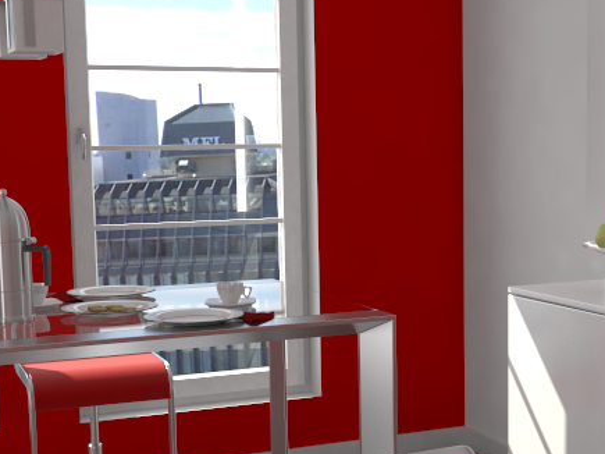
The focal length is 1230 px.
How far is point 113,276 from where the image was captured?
499 centimetres

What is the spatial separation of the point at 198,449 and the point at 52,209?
1.12 m

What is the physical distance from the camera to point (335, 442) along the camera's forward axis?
5250mm

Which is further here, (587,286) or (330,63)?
(330,63)

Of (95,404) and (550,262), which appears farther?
(550,262)

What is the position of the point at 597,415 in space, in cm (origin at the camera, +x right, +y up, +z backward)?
(90, -57, -367)

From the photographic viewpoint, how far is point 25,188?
473 centimetres

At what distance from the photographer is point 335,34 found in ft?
16.8

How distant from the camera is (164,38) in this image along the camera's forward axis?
5.01 meters

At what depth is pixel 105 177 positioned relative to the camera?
4.96 meters

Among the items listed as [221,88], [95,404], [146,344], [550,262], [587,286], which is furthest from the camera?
[221,88]

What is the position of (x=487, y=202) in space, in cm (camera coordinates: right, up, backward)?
(78, 10, -520)

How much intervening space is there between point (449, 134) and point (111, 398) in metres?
2.33

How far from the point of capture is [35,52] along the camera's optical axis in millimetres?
2765

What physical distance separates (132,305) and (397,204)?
98.3 inches

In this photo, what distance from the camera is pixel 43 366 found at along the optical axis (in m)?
3.64

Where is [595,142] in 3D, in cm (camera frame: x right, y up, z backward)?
(109, 31, -451)

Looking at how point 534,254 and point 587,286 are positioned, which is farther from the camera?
point 534,254

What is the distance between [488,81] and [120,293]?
2.43 meters

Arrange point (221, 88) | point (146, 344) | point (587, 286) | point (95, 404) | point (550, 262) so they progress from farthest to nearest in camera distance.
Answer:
point (221, 88) > point (550, 262) > point (587, 286) > point (95, 404) > point (146, 344)

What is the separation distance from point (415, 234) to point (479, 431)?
91 cm

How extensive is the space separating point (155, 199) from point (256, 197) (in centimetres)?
42

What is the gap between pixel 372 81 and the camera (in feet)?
17.1
